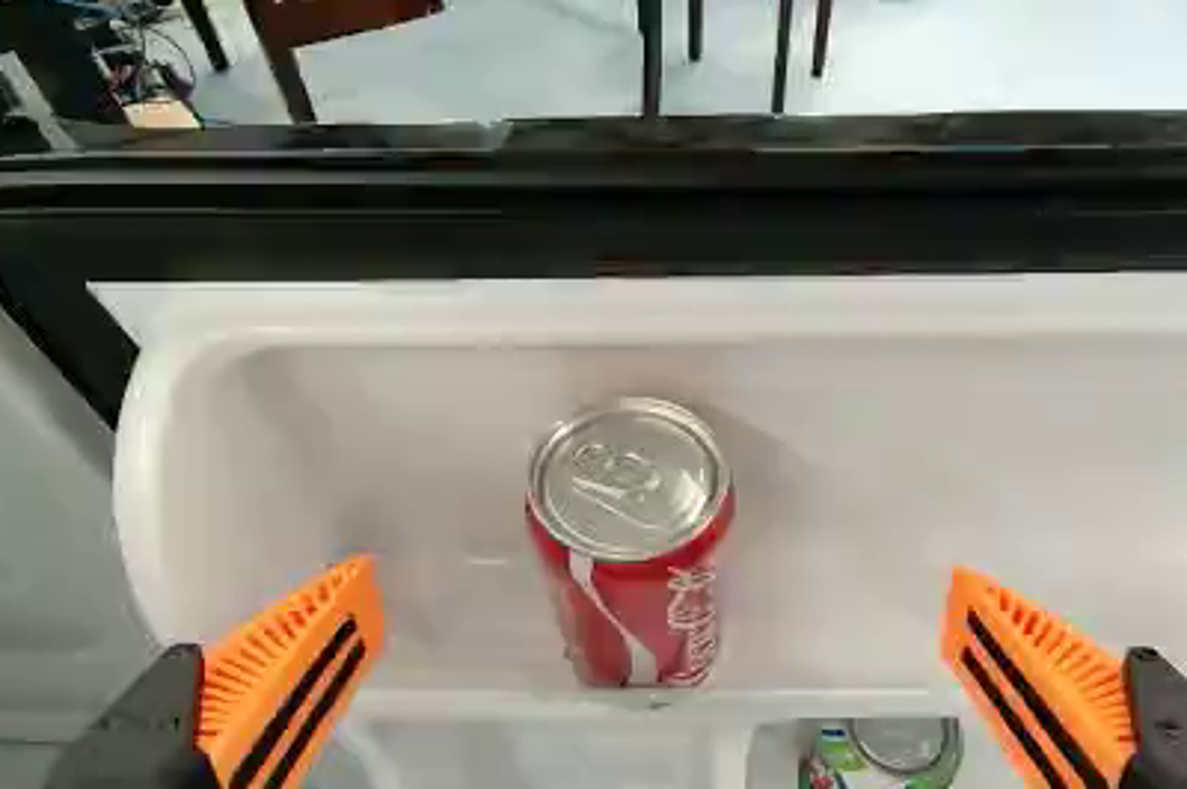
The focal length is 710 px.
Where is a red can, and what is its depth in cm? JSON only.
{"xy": [627, 493], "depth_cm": 18.6}
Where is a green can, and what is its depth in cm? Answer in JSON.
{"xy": [870, 769], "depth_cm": 31.7}
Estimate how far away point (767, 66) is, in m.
2.092
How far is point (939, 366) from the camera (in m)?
0.203
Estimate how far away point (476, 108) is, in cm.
196.0
